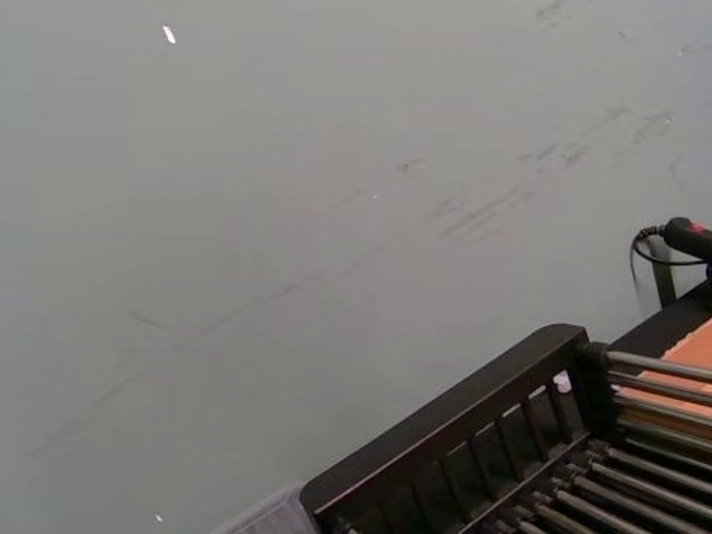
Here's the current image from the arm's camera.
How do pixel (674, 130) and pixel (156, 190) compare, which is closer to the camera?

That's pixel (156, 190).

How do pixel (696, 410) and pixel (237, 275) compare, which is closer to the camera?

That's pixel (696, 410).

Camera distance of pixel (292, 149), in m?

Somewhere near 0.425 m.

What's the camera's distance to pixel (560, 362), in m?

It's roughly 0.413 m from the lens.

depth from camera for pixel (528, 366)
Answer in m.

Looks like 0.401 m.

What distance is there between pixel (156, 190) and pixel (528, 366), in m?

Estimated: 0.284 m.

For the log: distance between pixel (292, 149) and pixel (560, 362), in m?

0.245 m or so.

